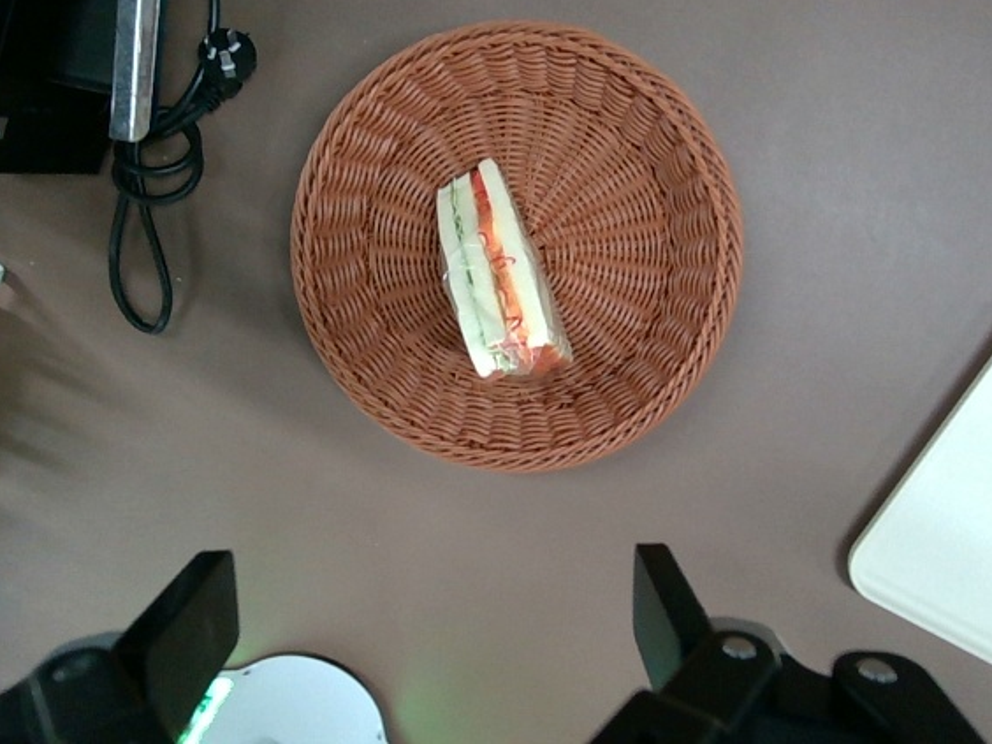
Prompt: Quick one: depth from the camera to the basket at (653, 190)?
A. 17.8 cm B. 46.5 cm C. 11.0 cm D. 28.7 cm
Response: B. 46.5 cm

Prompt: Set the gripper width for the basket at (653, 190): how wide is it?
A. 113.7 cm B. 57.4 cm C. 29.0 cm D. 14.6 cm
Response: C. 29.0 cm

